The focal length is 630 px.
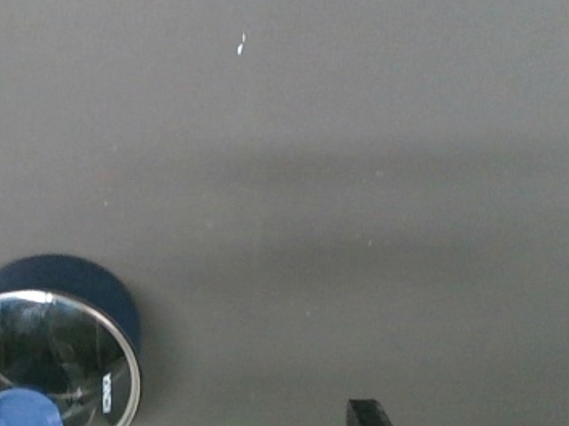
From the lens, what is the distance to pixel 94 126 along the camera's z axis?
503 millimetres

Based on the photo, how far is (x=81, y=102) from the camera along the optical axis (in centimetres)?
49.4

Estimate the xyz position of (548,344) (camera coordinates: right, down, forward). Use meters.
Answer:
(0.258, 0.130, 0.650)

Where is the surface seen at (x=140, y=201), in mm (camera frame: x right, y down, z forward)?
(-125, -10, 531)

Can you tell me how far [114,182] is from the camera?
1.712 feet

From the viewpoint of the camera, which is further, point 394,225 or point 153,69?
point 394,225

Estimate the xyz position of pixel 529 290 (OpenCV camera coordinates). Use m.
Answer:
(0.230, 0.073, 0.625)

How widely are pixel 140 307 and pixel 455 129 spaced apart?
32.1cm

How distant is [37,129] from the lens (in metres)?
0.495

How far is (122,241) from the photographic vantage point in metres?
0.541

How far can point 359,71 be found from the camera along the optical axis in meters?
0.525

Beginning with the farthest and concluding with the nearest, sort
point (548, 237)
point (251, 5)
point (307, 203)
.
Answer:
point (548, 237)
point (307, 203)
point (251, 5)

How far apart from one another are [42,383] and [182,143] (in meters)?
0.232

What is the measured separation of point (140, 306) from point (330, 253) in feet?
0.593

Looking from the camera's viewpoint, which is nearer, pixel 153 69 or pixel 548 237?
pixel 153 69

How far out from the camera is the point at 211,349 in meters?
0.592

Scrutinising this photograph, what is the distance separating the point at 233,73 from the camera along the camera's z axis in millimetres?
508

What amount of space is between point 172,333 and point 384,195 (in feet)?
0.763

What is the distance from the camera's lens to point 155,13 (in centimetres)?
48.1

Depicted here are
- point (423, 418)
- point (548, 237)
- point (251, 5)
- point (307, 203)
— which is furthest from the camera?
point (423, 418)

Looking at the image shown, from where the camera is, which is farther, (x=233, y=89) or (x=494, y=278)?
(x=494, y=278)

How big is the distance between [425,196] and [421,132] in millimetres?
59

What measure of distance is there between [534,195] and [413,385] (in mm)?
217
